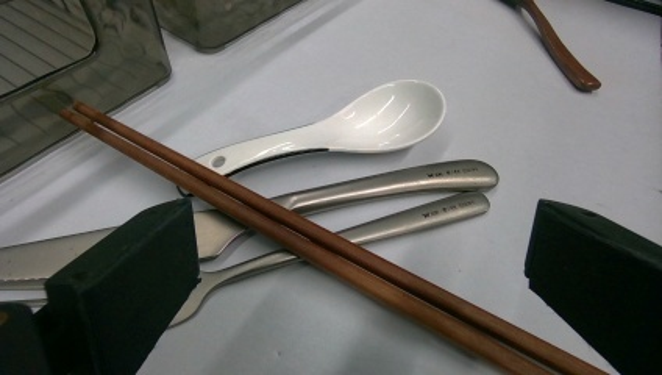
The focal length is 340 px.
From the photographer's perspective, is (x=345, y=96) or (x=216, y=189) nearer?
(x=216, y=189)

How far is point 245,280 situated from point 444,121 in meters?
0.141

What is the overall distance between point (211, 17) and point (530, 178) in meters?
0.199

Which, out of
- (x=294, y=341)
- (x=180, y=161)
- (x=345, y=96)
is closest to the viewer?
(x=294, y=341)

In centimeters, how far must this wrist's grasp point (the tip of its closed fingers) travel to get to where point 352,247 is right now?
2.1

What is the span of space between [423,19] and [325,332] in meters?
0.248

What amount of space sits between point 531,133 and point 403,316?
0.470 ft

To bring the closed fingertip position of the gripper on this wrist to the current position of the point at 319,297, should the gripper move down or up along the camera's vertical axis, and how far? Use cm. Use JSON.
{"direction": "down", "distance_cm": 3.5}

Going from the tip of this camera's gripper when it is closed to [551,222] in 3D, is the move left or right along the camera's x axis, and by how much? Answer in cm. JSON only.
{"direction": "right", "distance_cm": 4.1}

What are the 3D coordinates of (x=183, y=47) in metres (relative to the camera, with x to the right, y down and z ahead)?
(-0.091, -0.087, 0.209)

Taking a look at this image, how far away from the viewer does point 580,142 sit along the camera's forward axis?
0.664 ft

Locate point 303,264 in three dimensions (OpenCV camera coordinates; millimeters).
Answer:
(-11, 31, 136)

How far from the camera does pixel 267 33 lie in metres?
0.228

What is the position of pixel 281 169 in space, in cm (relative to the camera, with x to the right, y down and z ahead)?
(-2.4, -0.9, 16.3)

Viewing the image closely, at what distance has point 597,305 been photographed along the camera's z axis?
0.068 metres

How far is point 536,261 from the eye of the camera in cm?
8.2

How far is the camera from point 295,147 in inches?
6.11

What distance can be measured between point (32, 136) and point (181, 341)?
11.0 centimetres

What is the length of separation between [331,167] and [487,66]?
6.02 inches

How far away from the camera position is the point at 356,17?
25.6cm

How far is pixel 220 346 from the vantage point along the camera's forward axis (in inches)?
4.55

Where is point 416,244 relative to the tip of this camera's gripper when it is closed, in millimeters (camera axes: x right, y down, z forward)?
(27, 17, 34)

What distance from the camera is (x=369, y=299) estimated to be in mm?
131

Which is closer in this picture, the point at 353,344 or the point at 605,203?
the point at 353,344

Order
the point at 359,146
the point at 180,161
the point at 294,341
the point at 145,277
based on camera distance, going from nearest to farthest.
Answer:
the point at 145,277 < the point at 294,341 < the point at 180,161 < the point at 359,146

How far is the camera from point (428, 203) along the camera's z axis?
157mm
